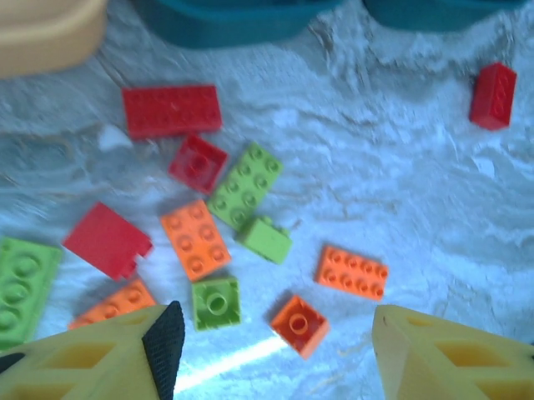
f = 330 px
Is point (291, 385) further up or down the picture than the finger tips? down
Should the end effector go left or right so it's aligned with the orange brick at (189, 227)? left
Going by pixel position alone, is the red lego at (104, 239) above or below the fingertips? above
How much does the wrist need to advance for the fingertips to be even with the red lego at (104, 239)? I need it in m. 0.094 meters
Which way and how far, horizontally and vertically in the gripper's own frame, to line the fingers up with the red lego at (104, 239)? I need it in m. 0.101 meters left; 0.032 meters down
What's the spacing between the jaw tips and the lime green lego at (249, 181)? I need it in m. 0.163 meters
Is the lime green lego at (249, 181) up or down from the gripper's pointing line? down
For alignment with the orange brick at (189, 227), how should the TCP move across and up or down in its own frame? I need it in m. 0.057 meters left; 0.040 meters down
